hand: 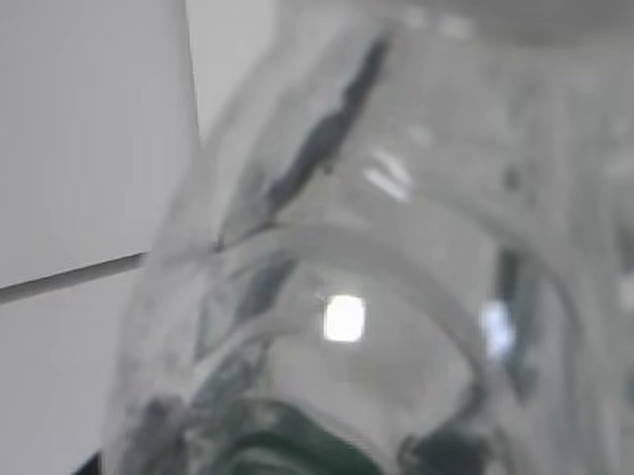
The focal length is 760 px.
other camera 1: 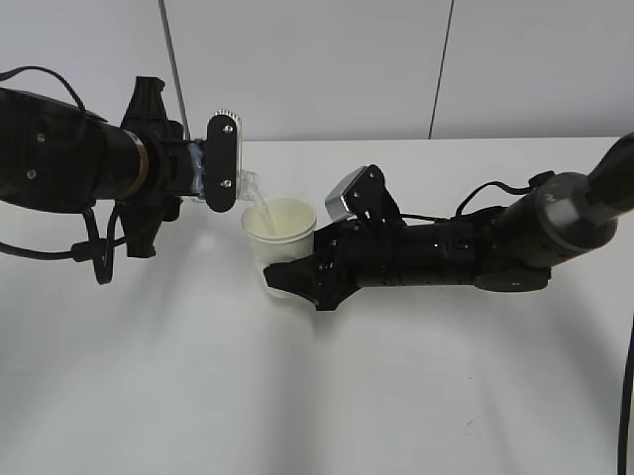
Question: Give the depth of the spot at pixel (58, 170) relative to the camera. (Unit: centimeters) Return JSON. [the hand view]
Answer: {"answer_cm": 36.0}

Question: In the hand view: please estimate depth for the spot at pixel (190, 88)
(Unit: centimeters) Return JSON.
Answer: {"answer_cm": 39.9}

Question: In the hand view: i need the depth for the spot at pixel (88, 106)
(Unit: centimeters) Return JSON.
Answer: {"answer_cm": 36.4}

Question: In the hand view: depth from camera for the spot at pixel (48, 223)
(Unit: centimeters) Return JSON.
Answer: {"answer_cm": 36.2}

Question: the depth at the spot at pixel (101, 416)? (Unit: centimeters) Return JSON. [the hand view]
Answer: {"answer_cm": 40.0}

